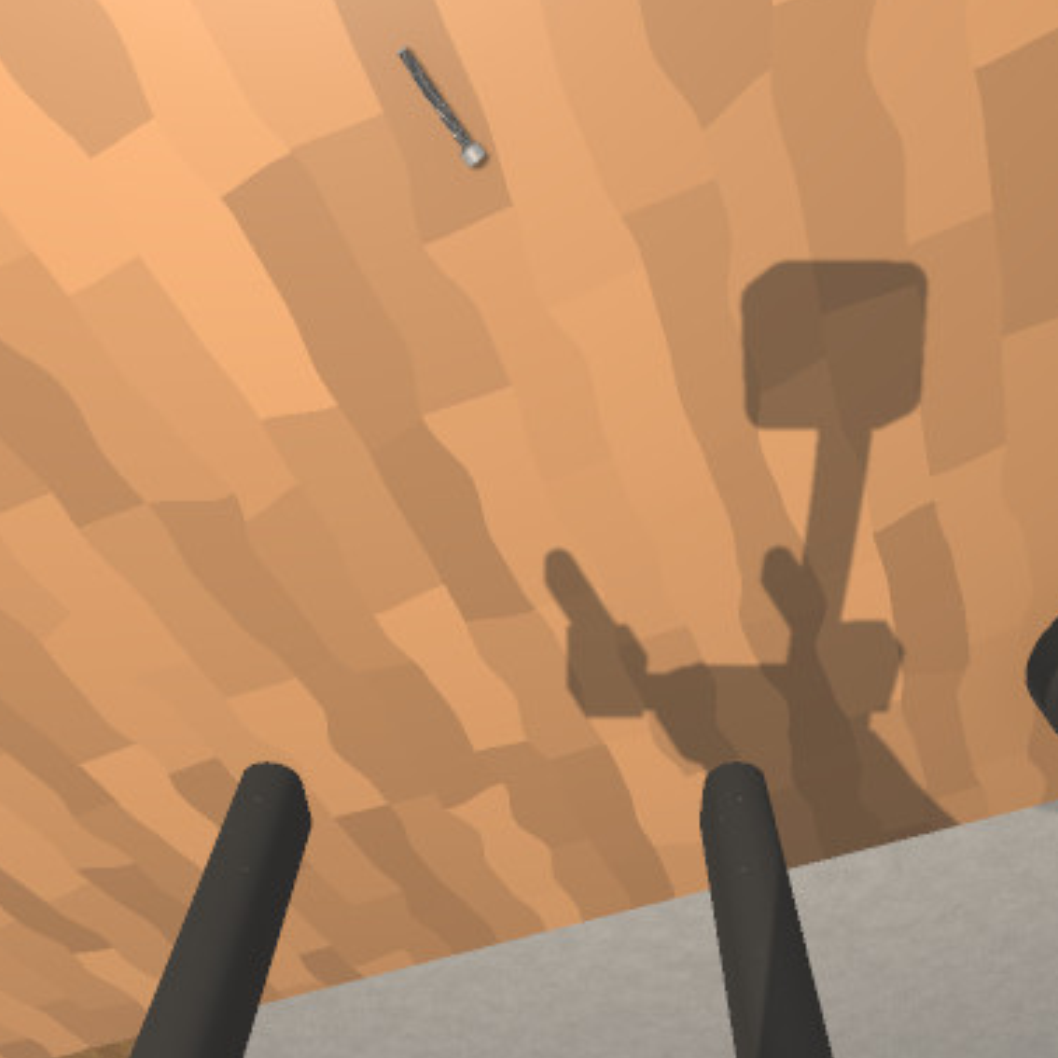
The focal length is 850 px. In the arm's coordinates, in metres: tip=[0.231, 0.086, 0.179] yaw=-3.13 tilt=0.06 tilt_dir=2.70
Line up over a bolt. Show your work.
Bolt: pixel (443, 110)
Where the gripper would land: (506, 353)
Offset right in the image ≈ -0.014 m
Offset up in the image ≈ 0.073 m
Image right, in the arm's axes = (cos(yaw), sin(yaw)) = (cos(-3.13), sin(-3.13)) = (-1.000, -0.012)
Image up, in the arm's axes = (-sin(yaw), cos(yaw)) = (0.012, -1.000)
Move = offset right * image right + offset up * image up = -0.014 * (-1.000, -0.012) + 0.073 * (0.012, -1.000) = (0.015, -0.073) m
Goal = tip + move = (0.231, 0.086) + (0.015, -0.073) = (0.246, 0.013) m
Length of the move = sqrt(0.015^2 + (-0.073)^2) = 0.075 m
Lined up before moving (within 0.02 m)? 0.075 >= 0.02, so no
